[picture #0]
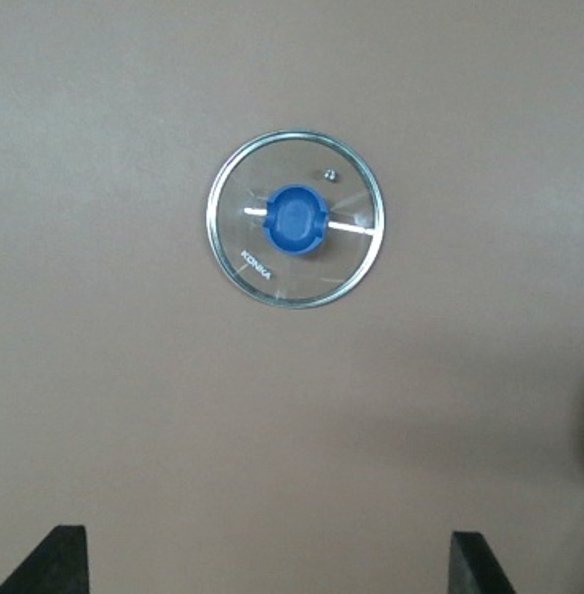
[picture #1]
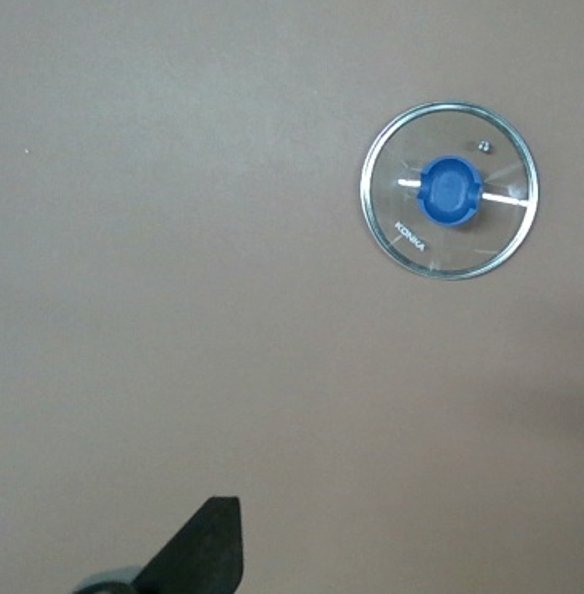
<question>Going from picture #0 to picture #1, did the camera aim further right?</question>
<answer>no</answer>
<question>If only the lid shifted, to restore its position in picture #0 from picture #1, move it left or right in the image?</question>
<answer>left</answer>
